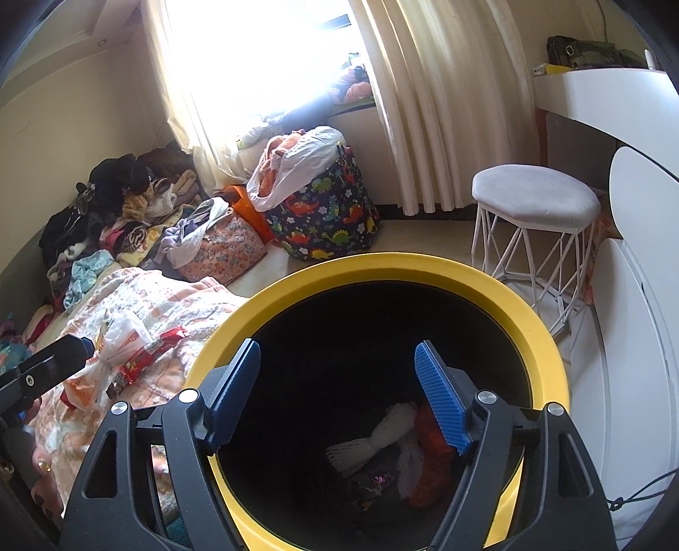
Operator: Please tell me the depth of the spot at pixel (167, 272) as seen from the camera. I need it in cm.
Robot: The spot at pixel (167, 272) sits 137.8 cm from the camera.
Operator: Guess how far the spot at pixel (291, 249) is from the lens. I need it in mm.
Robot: The spot at pixel (291, 249) has a depth from the camera of 1323 mm.
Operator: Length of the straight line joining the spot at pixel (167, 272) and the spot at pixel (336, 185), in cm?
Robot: Straight-line distance, the spot at pixel (167, 272) to the spot at pixel (336, 185): 116.2 cm.
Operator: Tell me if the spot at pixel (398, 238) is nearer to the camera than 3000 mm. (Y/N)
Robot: Y
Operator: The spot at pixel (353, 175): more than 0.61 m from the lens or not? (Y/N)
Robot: Y
